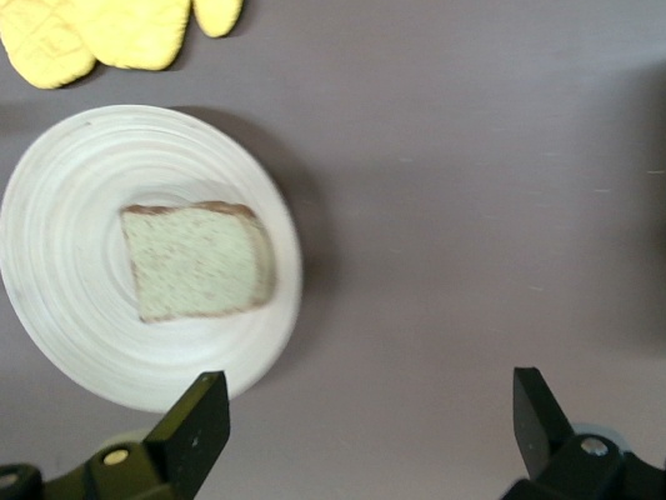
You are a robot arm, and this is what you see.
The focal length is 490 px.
**Would pulling the plate at 106,159 to the left bring it closer to the centre of the photo?**
No.

**Which thirds line would the plate at 106,159 have to cross the centre of the frame to reach: right or left?**
Right.

